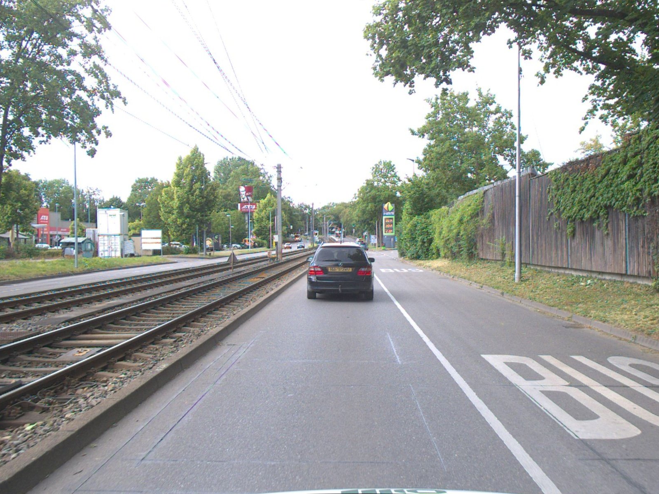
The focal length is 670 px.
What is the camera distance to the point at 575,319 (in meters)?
13.2

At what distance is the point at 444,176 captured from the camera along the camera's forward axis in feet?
159

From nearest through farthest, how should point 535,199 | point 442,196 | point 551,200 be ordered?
point 551,200 < point 535,199 < point 442,196

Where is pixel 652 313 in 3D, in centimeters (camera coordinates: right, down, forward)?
(564, 111, 1138)

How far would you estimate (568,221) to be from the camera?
18970 millimetres

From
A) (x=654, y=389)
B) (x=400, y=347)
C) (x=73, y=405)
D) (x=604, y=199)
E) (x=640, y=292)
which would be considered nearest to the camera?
(x=73, y=405)

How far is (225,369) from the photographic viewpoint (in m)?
8.03

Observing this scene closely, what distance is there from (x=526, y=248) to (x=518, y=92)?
5.42 metres

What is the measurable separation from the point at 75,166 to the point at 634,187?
3406 centimetres

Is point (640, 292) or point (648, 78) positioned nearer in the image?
point (640, 292)

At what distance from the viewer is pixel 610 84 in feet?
57.0

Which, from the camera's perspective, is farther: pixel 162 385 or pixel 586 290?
pixel 586 290

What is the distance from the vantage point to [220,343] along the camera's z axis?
994cm

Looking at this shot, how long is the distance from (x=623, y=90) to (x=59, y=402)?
643 inches

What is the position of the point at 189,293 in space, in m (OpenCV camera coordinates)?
(-3.88, 1.22, 18.61)

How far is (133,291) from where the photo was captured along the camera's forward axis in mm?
20358

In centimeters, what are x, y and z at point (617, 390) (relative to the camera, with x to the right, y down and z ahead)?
(300, 143, 682)

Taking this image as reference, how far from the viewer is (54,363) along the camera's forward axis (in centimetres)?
875

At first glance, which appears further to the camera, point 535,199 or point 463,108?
point 463,108

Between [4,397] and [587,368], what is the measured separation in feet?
20.7

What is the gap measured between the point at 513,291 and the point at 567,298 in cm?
328

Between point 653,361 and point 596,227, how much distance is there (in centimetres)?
888

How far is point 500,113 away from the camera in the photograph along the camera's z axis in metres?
48.6
